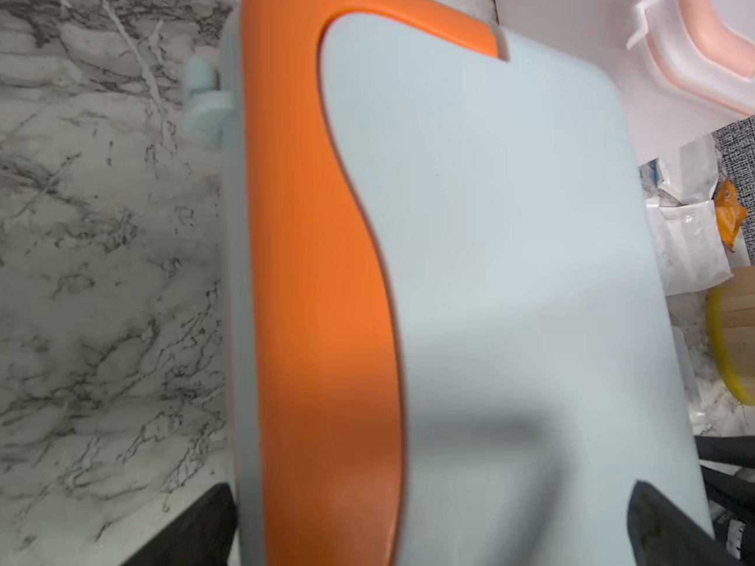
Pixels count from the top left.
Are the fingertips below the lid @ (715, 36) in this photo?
Yes.

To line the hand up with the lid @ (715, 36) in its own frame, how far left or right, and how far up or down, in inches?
It's 6.9 inches to the right and 4.1 inches up.

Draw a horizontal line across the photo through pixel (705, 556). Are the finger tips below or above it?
In the photo, the finger tips are above pixel (705, 556).

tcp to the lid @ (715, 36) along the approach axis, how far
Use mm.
Approximately 209 millimeters.

